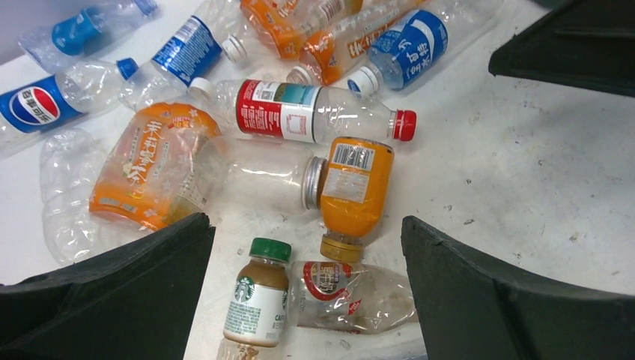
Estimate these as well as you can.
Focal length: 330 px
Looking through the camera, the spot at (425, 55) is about 35.3 cm away.
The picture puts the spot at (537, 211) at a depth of 32.5 cm.
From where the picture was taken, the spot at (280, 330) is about 29.5 cm away.
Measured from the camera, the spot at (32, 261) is 38.9 cm away.
